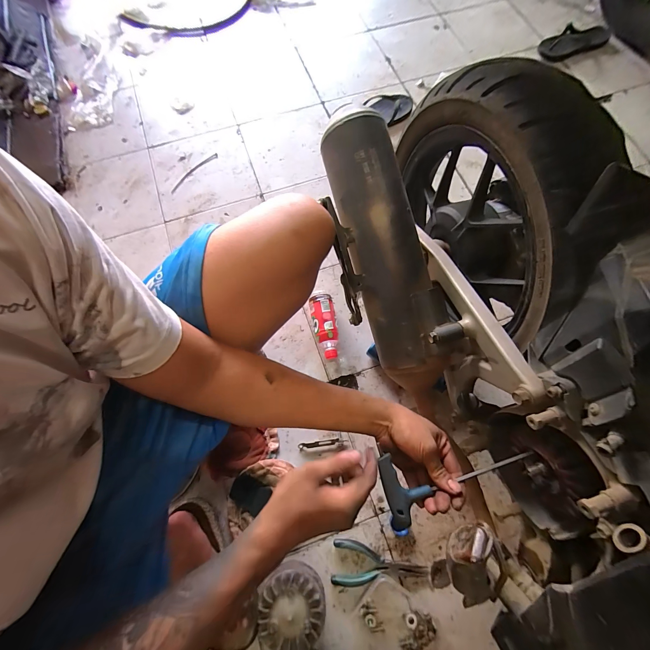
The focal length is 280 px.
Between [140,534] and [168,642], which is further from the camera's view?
[140,534]

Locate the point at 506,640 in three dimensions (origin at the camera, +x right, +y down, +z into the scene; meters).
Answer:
(0.143, 0.249, 0.221)

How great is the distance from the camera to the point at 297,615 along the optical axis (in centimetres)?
52.2

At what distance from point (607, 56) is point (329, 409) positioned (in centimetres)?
185.7

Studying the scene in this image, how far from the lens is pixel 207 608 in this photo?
248 mm

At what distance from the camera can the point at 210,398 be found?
0.333 m

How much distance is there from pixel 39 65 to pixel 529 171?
168.5 centimetres

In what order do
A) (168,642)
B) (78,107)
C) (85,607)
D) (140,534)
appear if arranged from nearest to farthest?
(168,642) → (85,607) → (140,534) → (78,107)

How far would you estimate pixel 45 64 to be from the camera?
1.050 meters

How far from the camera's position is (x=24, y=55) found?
1.067 m

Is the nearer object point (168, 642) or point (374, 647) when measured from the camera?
point (168, 642)

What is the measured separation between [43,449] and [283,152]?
0.958 m

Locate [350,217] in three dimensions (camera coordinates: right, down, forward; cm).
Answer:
(3.9, -16.6, 43.3)

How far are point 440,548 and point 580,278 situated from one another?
618mm

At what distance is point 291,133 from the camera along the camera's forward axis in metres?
0.925

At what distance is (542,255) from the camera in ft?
1.038

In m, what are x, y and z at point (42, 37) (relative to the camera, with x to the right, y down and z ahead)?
(-1.097, -1.118, 1.091)

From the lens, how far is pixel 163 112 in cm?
98.3

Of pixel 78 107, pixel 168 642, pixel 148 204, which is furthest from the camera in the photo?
pixel 78 107

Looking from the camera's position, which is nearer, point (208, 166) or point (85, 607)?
point (85, 607)

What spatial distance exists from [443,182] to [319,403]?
429 mm

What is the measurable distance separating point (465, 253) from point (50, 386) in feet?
1.810

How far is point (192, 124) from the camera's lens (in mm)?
957
